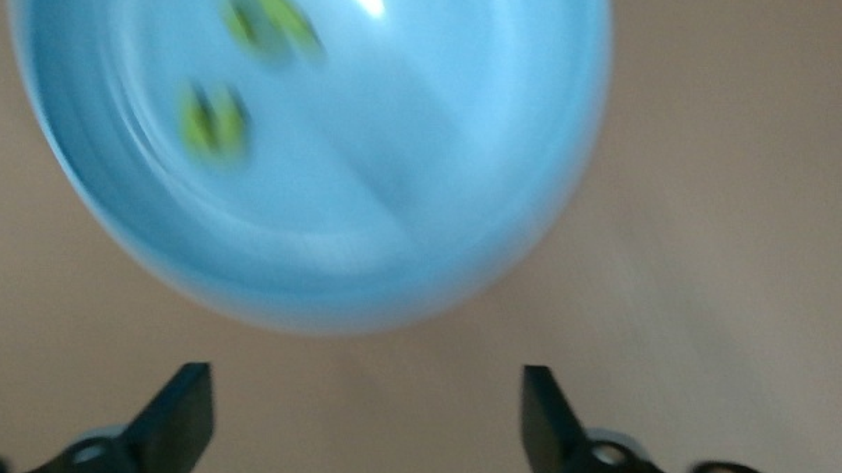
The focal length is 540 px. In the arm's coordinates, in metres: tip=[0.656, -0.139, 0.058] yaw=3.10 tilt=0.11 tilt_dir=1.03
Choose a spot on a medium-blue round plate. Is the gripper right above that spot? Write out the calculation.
Medium-blue round plate: at (508, 131)
Spot straight below the gripper: (383, 312)
Offset right in the image ≈ 0.049 m
Offset up in the image ≈ 0.076 m
Image right, in the arm's axes = (cos(yaw), sin(yaw)) = (cos(3.10), sin(3.10)) = (-0.999, 0.042)
Image up, in the arm's axes = (-sin(yaw), cos(yaw)) = (-0.042, -0.999)
Move = offset right × image right + offset up × image up = 0.049 × (-0.999, 0.042) + 0.076 × (-0.042, -0.999) = (-0.052, -0.074) m
Target = tip + move = (0.656, -0.139) + (-0.052, -0.074) = (0.604, -0.213) m
Distance to move = √((-0.052)² + (-0.074)²) = 0.090 m
Lined up (within 0.02 m)? 0.090 ≥ 0.02, so no
